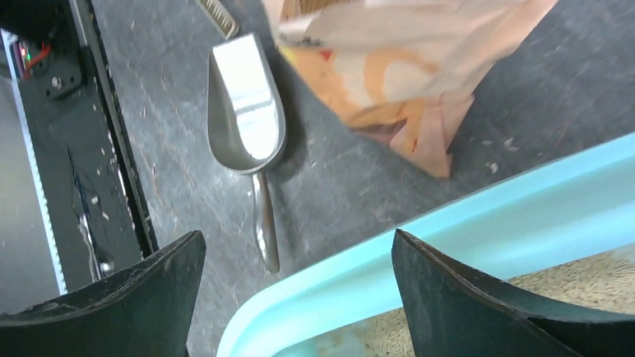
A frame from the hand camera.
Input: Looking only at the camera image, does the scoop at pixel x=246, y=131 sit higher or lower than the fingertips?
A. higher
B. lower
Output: A
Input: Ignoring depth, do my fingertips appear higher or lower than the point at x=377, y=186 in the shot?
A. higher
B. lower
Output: B
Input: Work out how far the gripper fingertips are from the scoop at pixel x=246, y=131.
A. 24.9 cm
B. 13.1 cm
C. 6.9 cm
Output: A
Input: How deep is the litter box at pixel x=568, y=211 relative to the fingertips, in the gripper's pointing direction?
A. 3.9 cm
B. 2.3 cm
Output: B
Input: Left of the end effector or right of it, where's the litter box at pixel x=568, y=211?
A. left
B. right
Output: B
